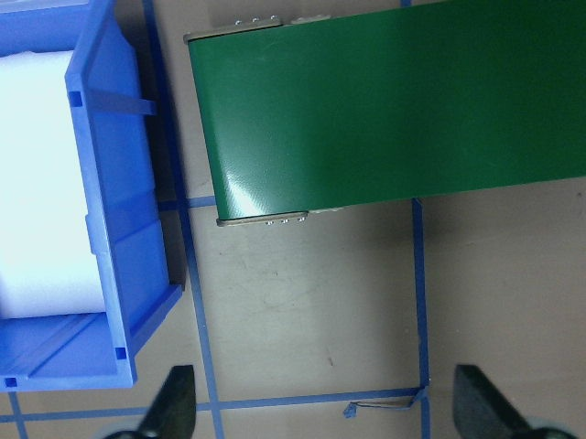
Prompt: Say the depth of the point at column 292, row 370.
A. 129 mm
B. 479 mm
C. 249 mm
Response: B. 479 mm

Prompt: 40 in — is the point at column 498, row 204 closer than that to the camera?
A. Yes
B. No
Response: A. Yes

